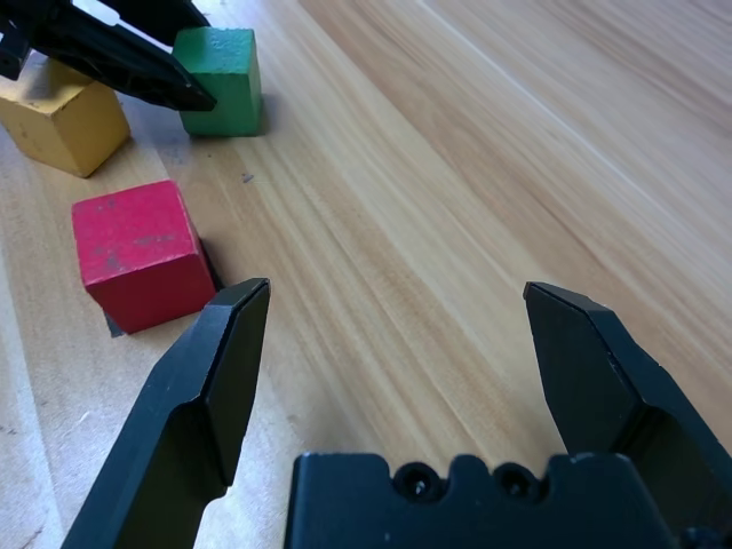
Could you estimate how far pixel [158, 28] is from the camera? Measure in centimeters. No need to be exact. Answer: about 24 cm
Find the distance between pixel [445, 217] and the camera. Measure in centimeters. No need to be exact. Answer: about 23 cm
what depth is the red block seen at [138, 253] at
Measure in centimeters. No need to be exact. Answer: about 16 cm
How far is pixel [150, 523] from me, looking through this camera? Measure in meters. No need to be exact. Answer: about 0.07 m
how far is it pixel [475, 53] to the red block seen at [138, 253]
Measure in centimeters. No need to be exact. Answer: about 26 cm
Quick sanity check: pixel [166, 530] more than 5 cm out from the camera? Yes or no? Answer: yes
